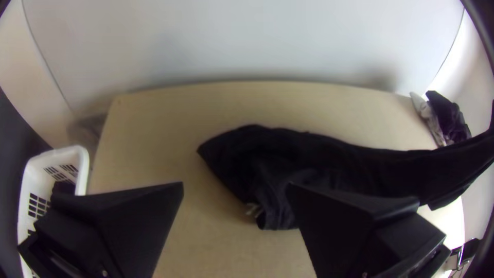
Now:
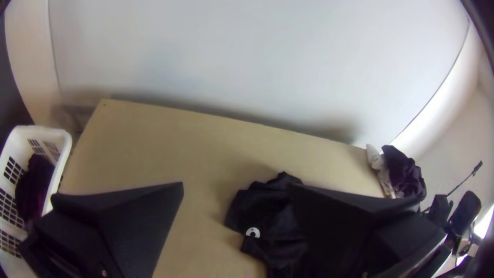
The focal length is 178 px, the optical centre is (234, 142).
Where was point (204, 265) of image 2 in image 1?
[287, 269]
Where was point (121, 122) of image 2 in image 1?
[143, 115]
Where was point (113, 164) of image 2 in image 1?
[145, 169]
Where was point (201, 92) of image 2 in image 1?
[229, 60]
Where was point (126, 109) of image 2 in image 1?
[146, 99]
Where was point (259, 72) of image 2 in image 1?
[290, 25]
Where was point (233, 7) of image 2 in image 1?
out of view
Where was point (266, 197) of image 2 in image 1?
[343, 167]
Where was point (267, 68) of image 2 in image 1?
[299, 19]
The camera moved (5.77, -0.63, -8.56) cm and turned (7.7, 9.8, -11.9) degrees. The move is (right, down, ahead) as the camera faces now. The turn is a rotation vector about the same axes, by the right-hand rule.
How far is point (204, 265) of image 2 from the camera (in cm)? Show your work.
In image 1: (287, 269)
Lens distortion: too large to triangulate
Depth ~ 26.8 cm
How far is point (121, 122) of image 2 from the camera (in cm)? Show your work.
In image 1: (143, 115)
Lens distortion: too large to triangulate
Depth ~ 40.0 cm
